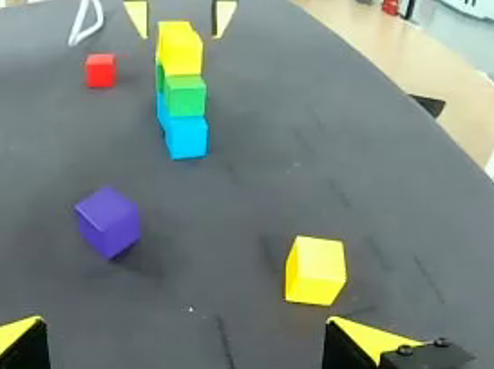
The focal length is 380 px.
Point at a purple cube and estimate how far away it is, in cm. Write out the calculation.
Pixel: (109, 216)
Edge pixels: (92, 194), (127, 246)
Size in the image = sqrt((127 - 92)^2 + (246 - 194)^2) = 63 px
True size: about 4.1 cm
Distance from the camera = focal length * true size / size in the image = 380 * 4.1 / 63 = 24.7 cm
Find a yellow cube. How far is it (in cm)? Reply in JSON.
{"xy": [315, 266], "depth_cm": 20.9}
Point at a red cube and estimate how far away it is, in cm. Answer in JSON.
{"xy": [102, 66], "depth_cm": 40.1}
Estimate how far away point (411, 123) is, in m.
0.396
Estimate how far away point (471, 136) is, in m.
1.815
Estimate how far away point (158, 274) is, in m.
0.235
